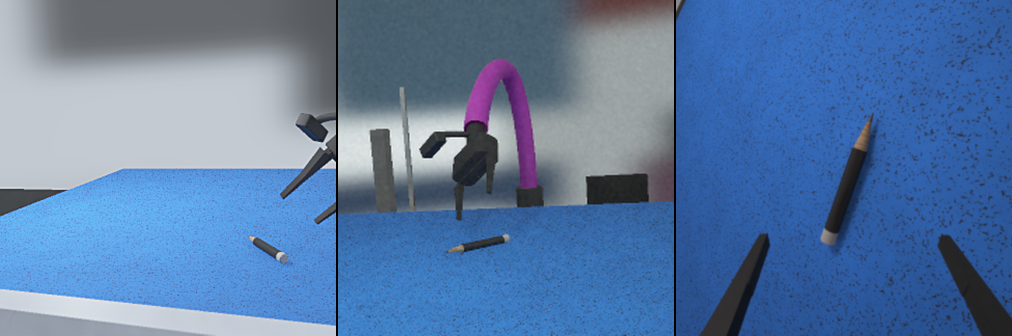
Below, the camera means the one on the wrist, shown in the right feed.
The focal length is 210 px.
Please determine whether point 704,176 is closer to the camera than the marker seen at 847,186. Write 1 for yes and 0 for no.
0
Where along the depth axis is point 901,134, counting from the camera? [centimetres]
18.4 centimetres
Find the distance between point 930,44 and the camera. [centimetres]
17.8 centimetres
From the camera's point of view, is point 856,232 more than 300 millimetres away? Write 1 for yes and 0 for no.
0
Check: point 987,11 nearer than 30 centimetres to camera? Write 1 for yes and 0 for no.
1
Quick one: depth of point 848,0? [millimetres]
232 millimetres
